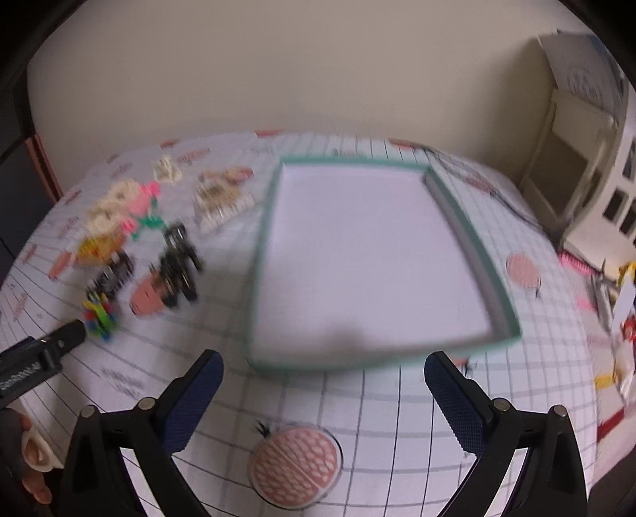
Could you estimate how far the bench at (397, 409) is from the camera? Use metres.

0.161 m

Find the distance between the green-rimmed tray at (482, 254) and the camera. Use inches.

8.8 in

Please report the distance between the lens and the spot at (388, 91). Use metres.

0.399 m

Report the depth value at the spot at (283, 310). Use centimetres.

21.0 cm

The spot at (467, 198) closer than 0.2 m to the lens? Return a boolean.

False

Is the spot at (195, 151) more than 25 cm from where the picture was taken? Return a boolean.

True

